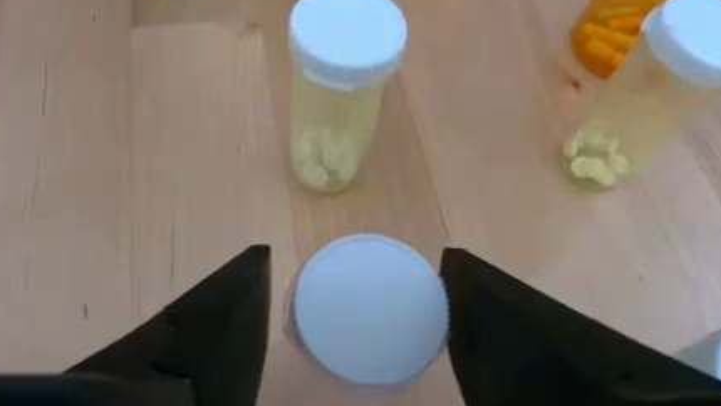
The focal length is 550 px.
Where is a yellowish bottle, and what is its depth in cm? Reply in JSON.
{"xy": [700, 52], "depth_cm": 12.8}
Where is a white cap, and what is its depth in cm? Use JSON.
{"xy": [368, 301], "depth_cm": 9.3}
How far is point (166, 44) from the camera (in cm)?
19.7
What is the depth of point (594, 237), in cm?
16.9
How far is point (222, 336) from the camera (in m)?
0.07
